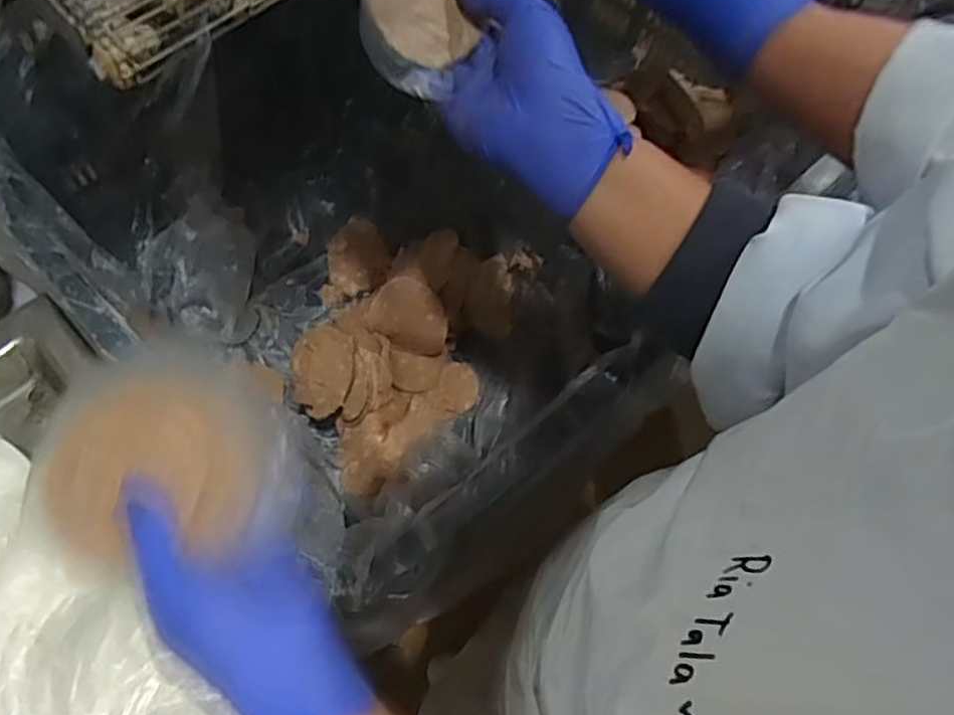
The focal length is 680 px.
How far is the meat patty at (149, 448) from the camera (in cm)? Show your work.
Endpoints: (41, 471), (263, 471)
Real span ≈ 10.6 cm
Span in pixels = 263 − 41 = 222 px
Distance = focal length × real span ÷ span in pixels = 680 × 10.6 ÷ 222 = 32.5 cm
